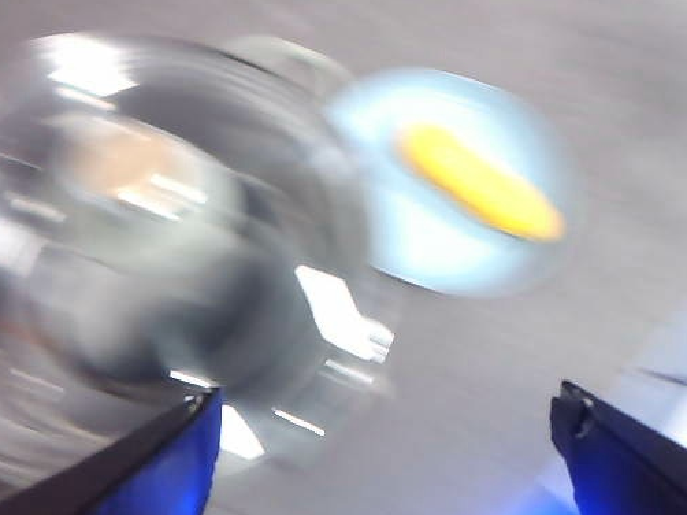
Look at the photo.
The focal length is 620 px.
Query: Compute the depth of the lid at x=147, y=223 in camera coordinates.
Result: 11.5 inches
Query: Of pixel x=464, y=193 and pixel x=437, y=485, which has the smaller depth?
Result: pixel x=437, y=485
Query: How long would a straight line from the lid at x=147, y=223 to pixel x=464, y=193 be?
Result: 10.9 inches
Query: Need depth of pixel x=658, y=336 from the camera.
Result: 19.2 inches
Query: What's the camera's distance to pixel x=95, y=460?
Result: 3.1 inches
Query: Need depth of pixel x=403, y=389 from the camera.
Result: 17.4 inches
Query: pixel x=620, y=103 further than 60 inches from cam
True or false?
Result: false
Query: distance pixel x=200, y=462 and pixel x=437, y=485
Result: 14.0 inches
